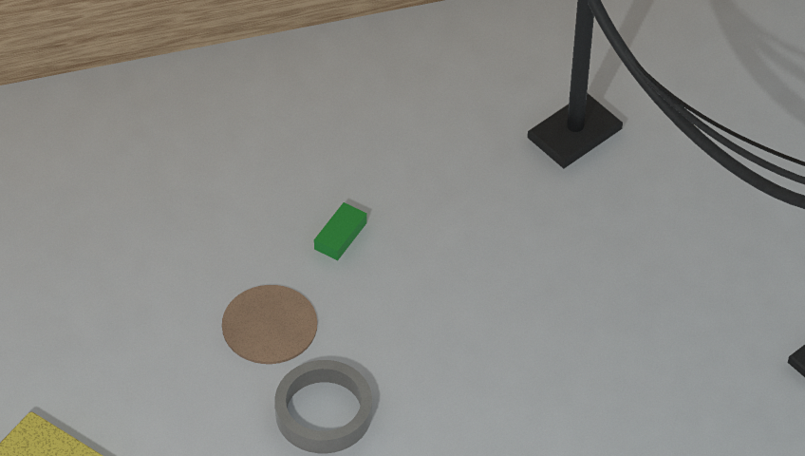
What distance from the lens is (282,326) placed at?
9.022 feet

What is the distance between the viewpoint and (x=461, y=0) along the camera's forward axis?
3.04 m

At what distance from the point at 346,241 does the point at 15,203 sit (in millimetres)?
363

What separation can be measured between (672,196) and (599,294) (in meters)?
0.16

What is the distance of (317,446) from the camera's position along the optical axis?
264.7 centimetres

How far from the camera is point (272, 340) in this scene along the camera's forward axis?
2739 millimetres

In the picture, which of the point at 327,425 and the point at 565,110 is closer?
the point at 327,425

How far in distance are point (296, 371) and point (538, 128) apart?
0.42m

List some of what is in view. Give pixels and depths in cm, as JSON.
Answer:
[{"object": "block", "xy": [340, 231], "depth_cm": 281.2}, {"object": "coaster", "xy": [269, 324], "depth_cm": 275.1}]

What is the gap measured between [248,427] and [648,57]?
0.67m

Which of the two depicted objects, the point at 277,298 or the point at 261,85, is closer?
the point at 277,298

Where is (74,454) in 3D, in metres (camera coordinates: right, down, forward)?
(-0.323, 0.223, 2.611)

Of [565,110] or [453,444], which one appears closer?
[453,444]

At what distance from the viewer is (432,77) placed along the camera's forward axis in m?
2.97

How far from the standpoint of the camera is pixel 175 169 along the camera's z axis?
288.4 centimetres

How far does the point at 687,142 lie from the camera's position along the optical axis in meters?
2.91

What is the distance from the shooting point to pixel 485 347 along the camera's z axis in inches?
107.87

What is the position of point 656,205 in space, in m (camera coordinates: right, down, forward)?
(0.274, -0.024, 2.857)
